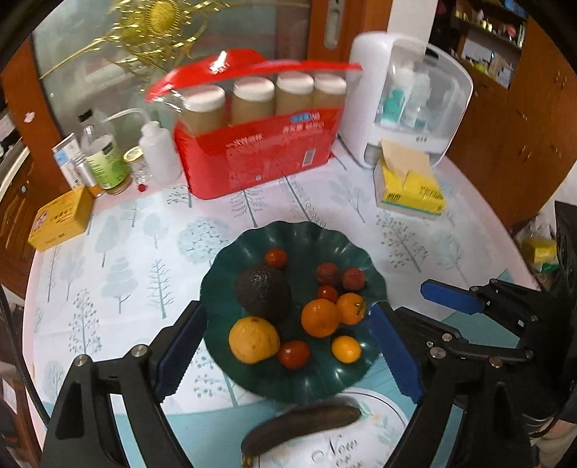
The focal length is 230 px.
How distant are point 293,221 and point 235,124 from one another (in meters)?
0.176

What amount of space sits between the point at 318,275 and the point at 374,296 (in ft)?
0.267

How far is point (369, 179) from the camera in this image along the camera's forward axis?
0.446m

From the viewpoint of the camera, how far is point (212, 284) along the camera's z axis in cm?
27.7

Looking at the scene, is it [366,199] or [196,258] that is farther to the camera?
[366,199]

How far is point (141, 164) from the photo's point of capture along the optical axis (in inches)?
14.79

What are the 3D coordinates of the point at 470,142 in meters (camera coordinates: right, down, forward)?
(1.517, -0.783, 1.359)

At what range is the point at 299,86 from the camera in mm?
280

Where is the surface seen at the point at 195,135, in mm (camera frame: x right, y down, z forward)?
(-119, -128, 260)

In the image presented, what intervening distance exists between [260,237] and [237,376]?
7.34 inches

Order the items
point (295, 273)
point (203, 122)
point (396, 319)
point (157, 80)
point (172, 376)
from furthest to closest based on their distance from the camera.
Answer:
1. point (157, 80)
2. point (295, 273)
3. point (203, 122)
4. point (396, 319)
5. point (172, 376)

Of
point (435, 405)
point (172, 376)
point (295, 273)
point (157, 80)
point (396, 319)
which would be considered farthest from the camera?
point (157, 80)

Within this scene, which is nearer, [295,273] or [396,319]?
[396,319]

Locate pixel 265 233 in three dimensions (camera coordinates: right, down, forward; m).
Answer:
(-0.033, -0.001, 0.325)

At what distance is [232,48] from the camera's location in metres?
0.356

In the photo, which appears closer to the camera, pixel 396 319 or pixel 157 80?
pixel 396 319

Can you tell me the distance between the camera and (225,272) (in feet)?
0.957

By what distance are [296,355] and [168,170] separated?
0.388 metres

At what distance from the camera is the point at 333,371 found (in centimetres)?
23.3

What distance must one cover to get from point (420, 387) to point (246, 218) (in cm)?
34.1

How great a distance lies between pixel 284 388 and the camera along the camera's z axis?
21.6 centimetres

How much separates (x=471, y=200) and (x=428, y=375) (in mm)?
593

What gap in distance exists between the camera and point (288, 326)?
269 mm
